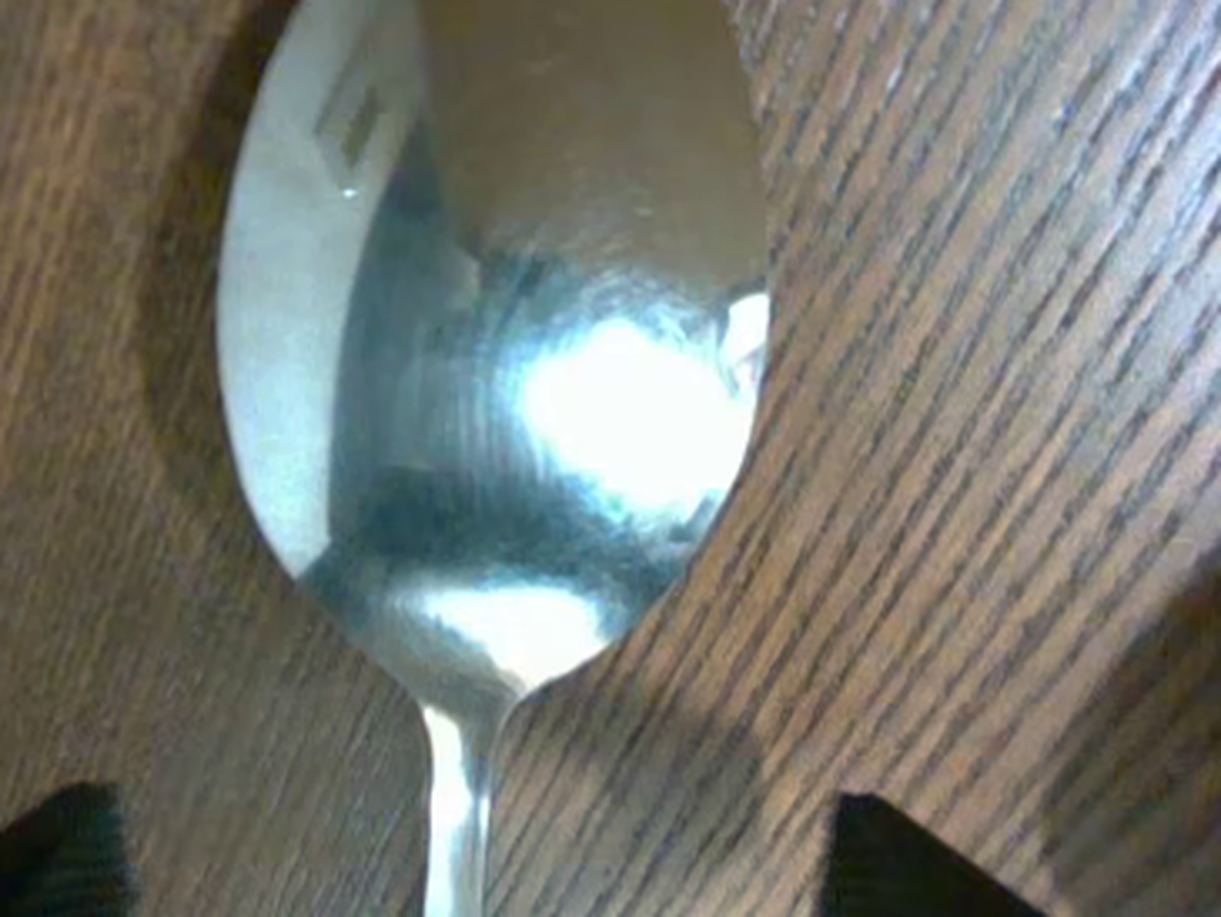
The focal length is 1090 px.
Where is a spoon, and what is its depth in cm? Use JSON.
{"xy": [496, 259], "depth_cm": 8.6}
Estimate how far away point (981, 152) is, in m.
0.09
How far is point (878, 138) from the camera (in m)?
0.09
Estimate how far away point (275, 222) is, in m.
0.09
